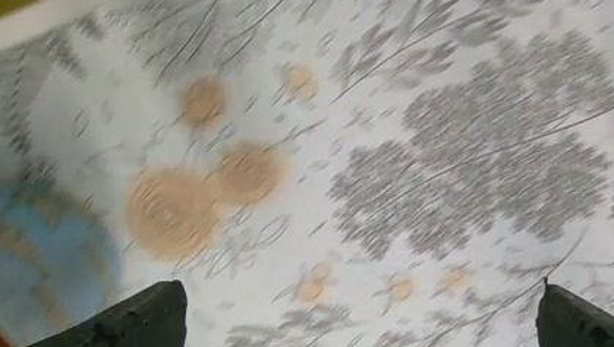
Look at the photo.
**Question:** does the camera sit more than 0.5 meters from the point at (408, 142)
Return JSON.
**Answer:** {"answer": false}

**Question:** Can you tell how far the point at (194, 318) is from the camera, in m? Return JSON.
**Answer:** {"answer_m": 0.322}

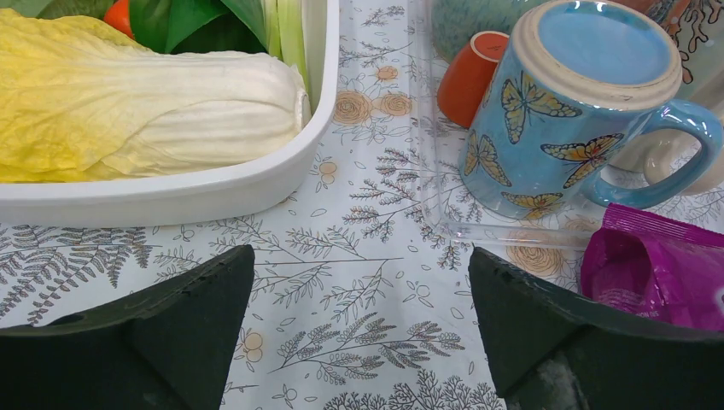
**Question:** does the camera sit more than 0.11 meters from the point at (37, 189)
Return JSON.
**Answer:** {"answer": true}

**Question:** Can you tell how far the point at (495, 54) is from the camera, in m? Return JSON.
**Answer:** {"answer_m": 0.271}

